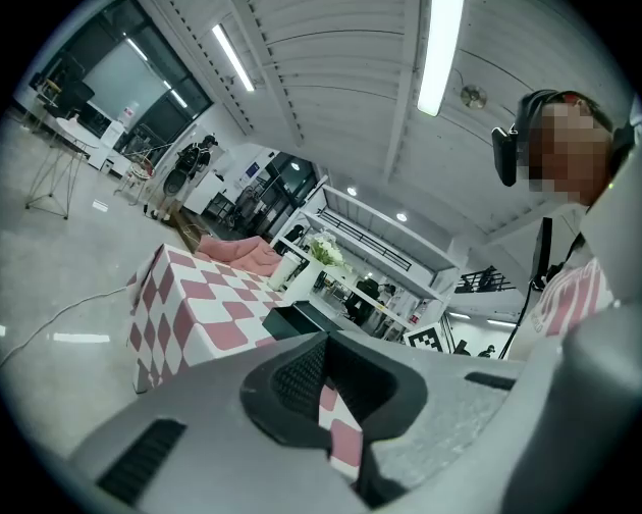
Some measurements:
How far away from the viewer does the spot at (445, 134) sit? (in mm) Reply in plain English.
The spot at (445, 134) has a depth from the camera of 1121 mm.
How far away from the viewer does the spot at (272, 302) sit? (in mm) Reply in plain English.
The spot at (272, 302) has a depth from the camera of 568 mm.
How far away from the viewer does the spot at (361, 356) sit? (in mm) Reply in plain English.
The spot at (361, 356) has a depth from the camera of 74 mm.
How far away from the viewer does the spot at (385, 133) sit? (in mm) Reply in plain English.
The spot at (385, 133) has a depth from the camera of 1644 mm.
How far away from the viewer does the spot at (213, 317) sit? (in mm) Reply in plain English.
The spot at (213, 317) has a depth from the camera of 268 mm.
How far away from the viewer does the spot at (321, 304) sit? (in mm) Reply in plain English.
The spot at (321, 304) has a depth from the camera of 1790 mm.
